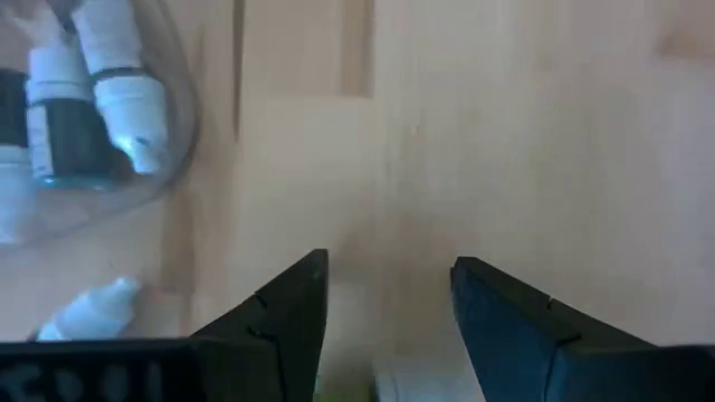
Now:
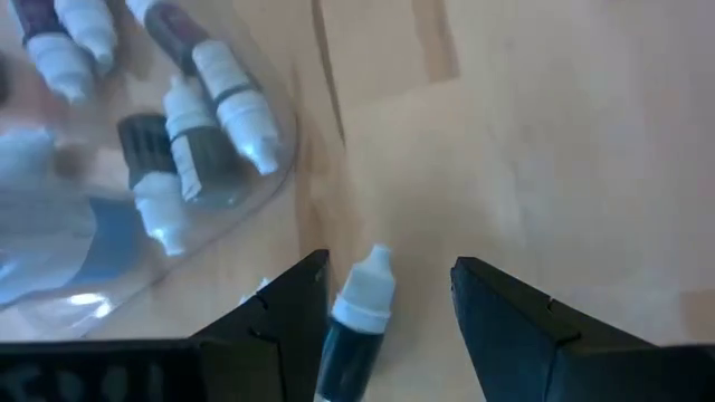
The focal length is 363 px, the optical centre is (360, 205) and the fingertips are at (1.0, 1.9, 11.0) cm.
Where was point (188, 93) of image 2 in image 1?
[65, 55]
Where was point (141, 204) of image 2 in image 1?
out of view
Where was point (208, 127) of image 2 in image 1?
[80, 101]
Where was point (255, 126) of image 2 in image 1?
[139, 119]
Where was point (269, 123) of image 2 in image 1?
[159, 120]
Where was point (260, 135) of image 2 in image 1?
[144, 131]
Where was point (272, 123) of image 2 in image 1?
[162, 120]
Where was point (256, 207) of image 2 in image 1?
[124, 206]
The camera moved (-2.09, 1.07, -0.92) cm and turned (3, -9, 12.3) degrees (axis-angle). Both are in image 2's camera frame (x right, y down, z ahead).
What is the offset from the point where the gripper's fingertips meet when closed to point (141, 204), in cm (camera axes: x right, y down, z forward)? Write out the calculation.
Same point in image 1: out of view, so can't triangulate
Depth ≈ 12.8 cm
Right of the camera = (x - centre x) × depth / focal length = (141 - 360) × 12.8 / 363 = -7.7 cm
Down from the camera = (y - centre y) × depth / focal length = (204 - 205) × 12.8 / 363 = 0.0 cm
From the fingertips = (right, down, depth) - fingertips = (-7.7, 0.0, 12.8) - (1.0, 1.9, 11.0) = (-8.7, -1.9, 1.8) cm
Would the fingertips close on that exact spot? no
